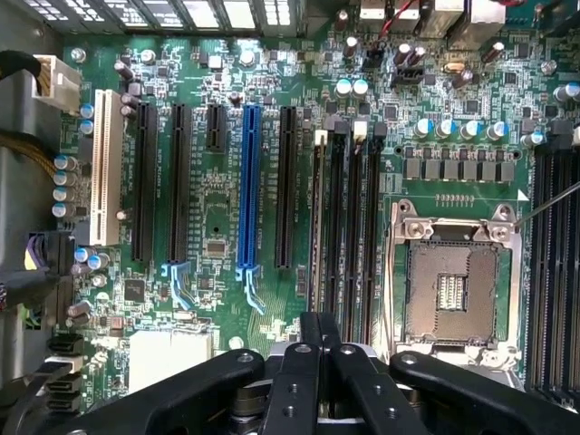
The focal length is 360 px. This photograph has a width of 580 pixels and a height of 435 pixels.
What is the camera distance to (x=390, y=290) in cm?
20.0

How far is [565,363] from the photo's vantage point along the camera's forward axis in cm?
19.7

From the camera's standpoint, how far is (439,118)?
0.201 metres

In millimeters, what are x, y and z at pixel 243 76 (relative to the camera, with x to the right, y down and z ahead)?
(-27, -84, 206)

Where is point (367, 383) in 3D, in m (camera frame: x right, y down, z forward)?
(0.020, 0.041, 0.089)

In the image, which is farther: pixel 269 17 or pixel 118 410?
pixel 269 17

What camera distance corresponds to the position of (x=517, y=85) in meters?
0.200

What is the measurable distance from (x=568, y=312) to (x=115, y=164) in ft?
0.884

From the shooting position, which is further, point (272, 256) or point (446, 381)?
point (272, 256)

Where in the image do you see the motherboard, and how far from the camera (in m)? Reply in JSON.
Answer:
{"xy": [217, 226], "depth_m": 0.207}

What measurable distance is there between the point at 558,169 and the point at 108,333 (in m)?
0.273

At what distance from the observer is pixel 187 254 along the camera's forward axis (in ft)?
0.680

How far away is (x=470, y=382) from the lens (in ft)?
0.298

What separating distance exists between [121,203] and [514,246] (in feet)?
0.741

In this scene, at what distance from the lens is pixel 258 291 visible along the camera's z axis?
0.206 meters

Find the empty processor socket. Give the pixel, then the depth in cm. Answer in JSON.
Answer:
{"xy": [449, 281], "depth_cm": 20.0}

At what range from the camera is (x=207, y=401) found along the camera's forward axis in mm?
90

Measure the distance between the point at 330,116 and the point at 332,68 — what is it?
0.028 metres

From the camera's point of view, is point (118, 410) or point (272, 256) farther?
point (272, 256)
